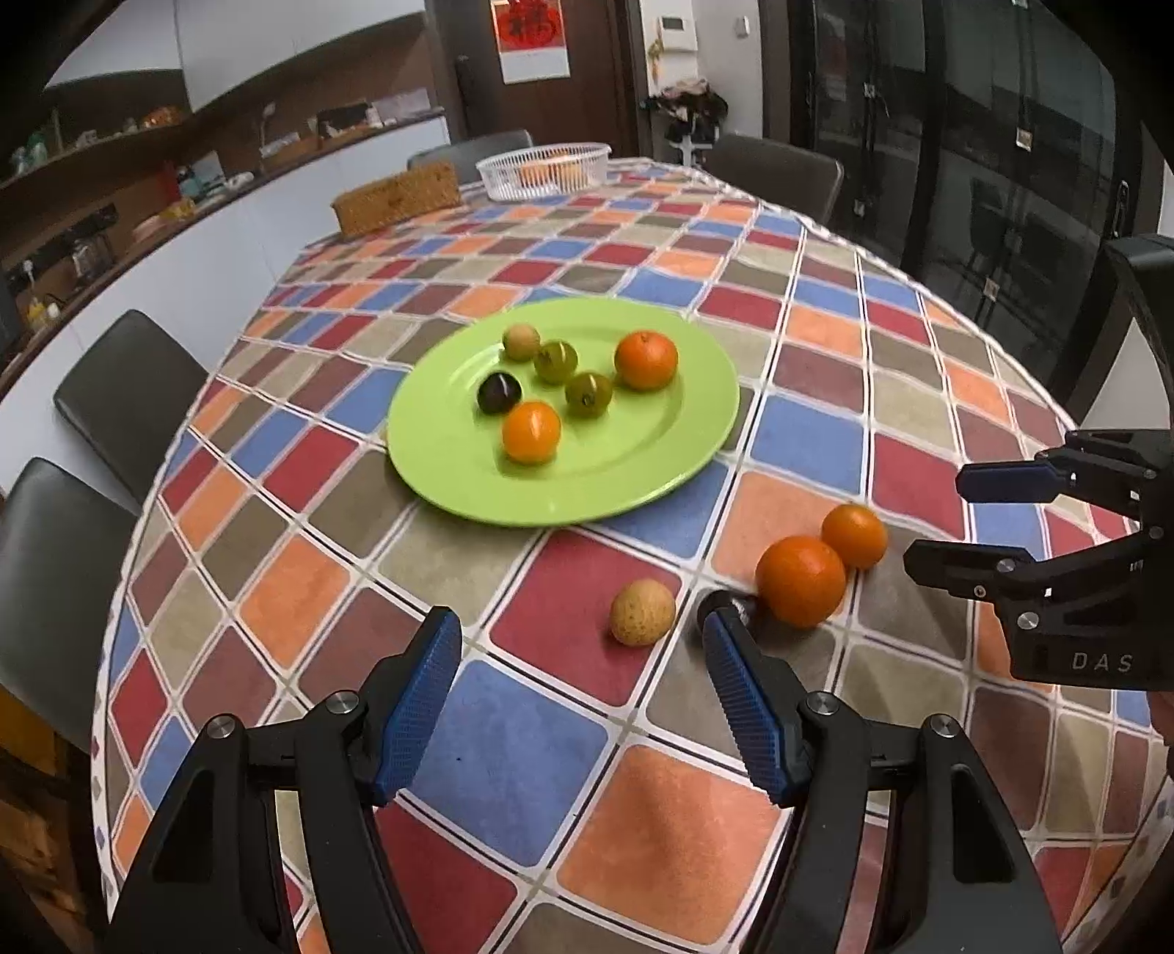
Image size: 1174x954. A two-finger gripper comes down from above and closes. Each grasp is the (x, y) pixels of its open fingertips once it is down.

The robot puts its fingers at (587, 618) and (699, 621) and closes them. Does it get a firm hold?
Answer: Yes

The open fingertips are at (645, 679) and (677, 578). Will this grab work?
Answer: Yes

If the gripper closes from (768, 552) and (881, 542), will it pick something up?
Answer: No

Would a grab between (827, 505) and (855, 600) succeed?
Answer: No

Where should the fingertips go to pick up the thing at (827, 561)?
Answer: [[735, 560], [847, 633]]

